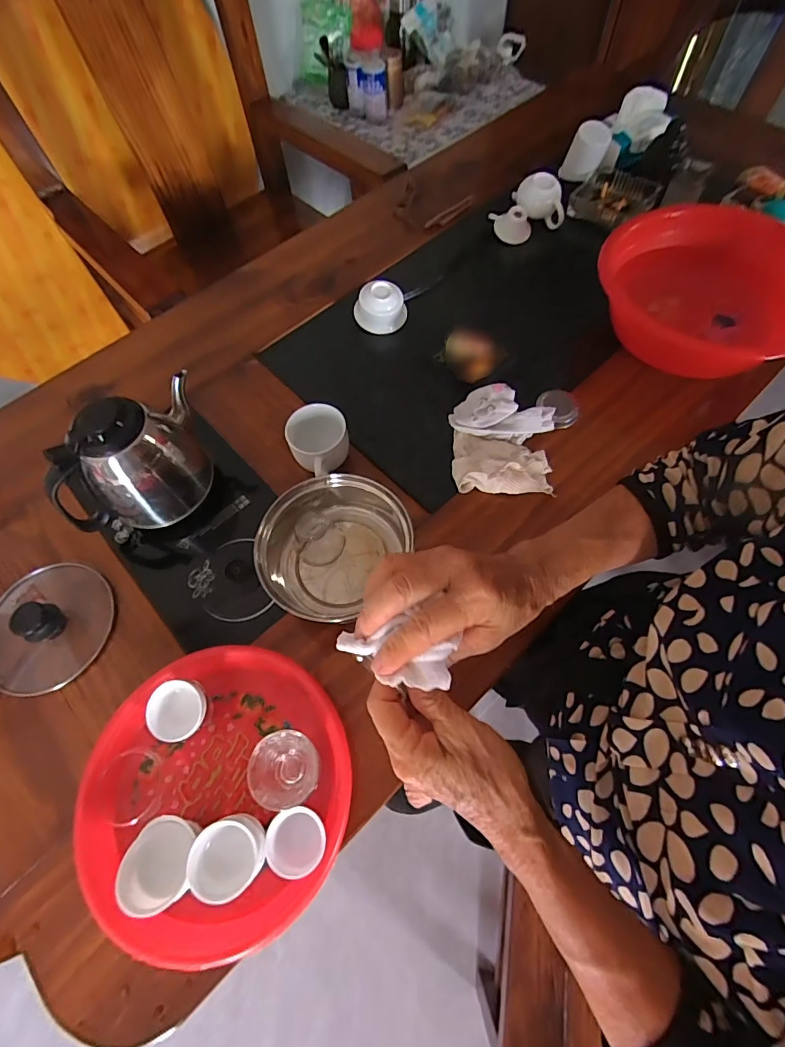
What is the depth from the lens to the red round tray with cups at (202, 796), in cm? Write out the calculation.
Opposite edges: (214, 647), (214, 967)
Real size across the view ≈ 30.1 cm
Apparent size = 967 - 647 = 320 px
Focal length ≈ 450 px
Distance = focal length × real size / apparent size = 450 × 30.1 / 320 = 42.3 cm
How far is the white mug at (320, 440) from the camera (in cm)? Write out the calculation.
Opposite edges: (317, 403), (317, 476)
Real size across the view ≈ 9.5 cm
Apparent size = 476 - 403 = 73 px
Distance = focal length × real size / apparent size = 450 × 9.5 / 73 = 58.6 cm
